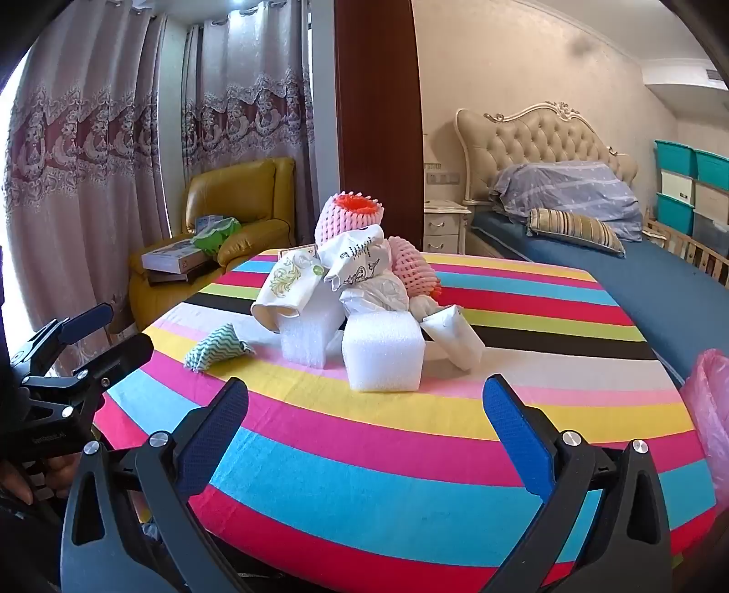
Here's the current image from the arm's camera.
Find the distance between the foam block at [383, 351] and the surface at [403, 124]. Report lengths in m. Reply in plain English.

Measured point to point, the foam block at [383, 351] and the surface at [403, 124] are 0.801 meters apart.

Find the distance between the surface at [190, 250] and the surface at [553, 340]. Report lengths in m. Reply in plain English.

Measured point to point, the surface at [190, 250] and the surface at [553, 340] are 1.439 meters apart.

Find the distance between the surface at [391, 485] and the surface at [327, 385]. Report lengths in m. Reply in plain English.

Measured point to point, the surface at [391, 485] and the surface at [327, 385] are 0.124 meters apart.

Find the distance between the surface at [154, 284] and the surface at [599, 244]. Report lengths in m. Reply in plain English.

Measured point to point, the surface at [154, 284] and the surface at [599, 244] are 2.229 meters apart.

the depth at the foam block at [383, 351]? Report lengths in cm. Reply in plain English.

The estimated depth of the foam block at [383, 351] from the camera is 23.5 centimeters.

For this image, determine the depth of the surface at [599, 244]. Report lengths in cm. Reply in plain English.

From the lens, the surface at [599, 244] is about 99.5 centimeters away.

